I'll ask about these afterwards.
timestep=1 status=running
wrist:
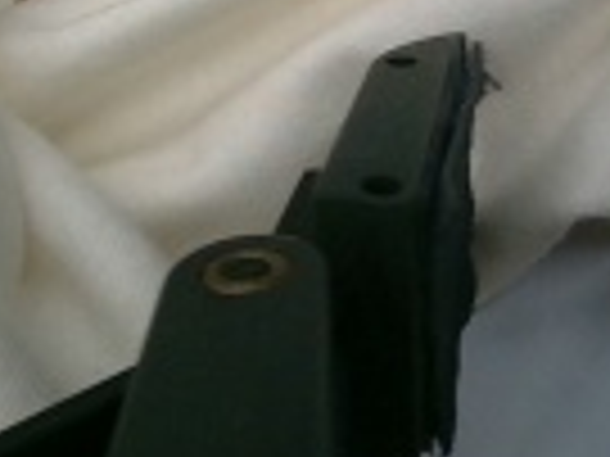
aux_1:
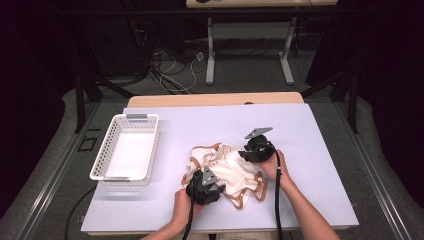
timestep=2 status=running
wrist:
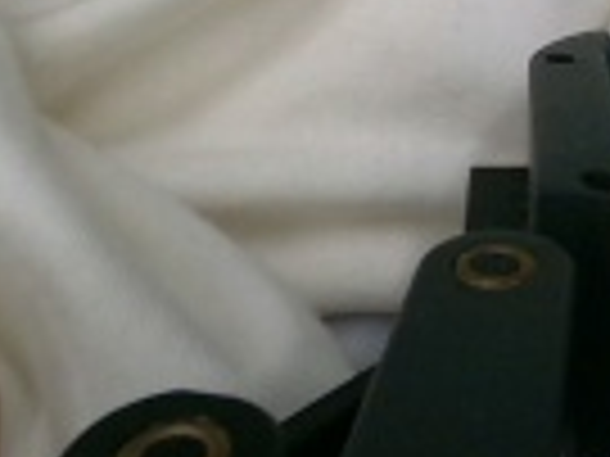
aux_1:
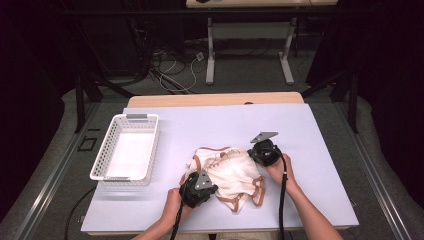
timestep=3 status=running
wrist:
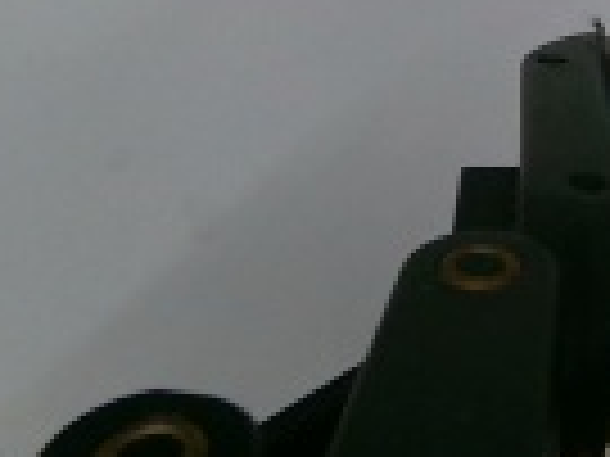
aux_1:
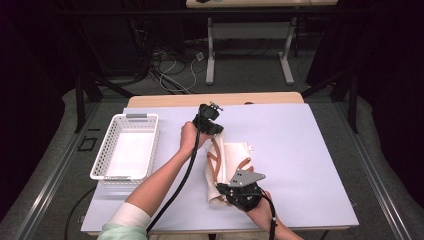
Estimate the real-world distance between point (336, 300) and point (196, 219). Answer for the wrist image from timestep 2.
1.7 cm.
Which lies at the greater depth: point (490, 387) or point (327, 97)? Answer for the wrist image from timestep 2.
Point (327, 97).
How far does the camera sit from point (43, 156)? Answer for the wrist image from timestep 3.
20.0 cm.
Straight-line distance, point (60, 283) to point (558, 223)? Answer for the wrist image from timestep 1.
4.9 cm.
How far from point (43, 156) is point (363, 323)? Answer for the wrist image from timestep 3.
6.8 cm.
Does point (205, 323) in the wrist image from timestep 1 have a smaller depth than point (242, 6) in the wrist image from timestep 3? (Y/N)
Y.
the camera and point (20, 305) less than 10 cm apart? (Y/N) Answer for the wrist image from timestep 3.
N.
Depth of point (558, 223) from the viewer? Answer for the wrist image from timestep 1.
9.8 cm.
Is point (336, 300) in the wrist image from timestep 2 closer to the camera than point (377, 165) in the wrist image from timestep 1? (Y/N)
N.
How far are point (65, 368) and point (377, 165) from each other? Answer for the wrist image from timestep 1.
4.2 cm.
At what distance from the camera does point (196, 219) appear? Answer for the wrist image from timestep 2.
10.8 cm.
